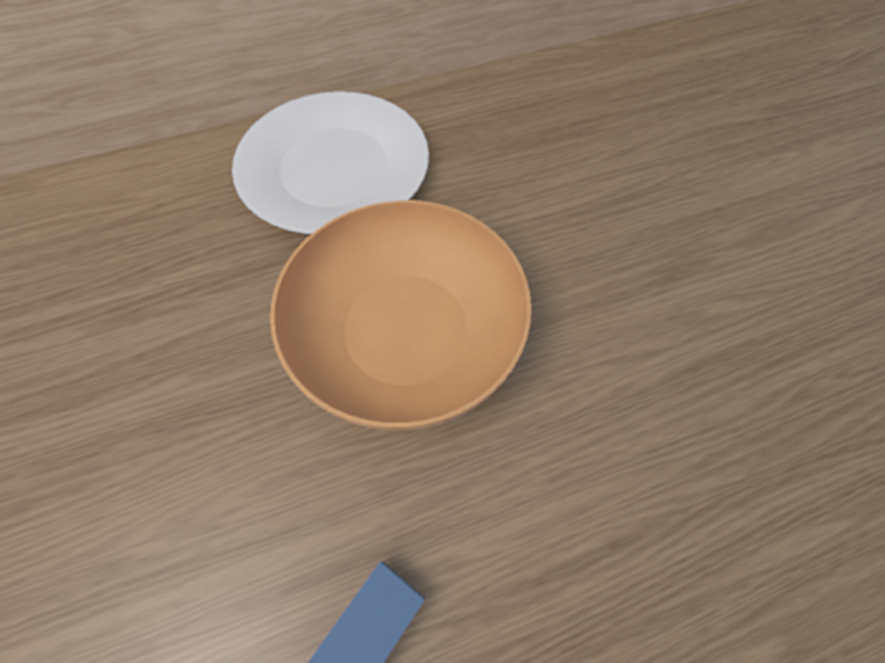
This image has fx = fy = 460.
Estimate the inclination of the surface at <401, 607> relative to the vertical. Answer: 90°
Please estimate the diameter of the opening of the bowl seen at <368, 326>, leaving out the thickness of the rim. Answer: 0.168 m
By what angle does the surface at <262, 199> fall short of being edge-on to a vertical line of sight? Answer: 77°
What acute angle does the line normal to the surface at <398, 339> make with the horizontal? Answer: 90°
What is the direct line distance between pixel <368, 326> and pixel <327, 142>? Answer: 0.201 m
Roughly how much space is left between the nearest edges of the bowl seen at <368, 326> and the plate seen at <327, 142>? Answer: 0.016 m
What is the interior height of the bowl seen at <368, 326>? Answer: 0.042 m
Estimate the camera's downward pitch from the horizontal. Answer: 64°
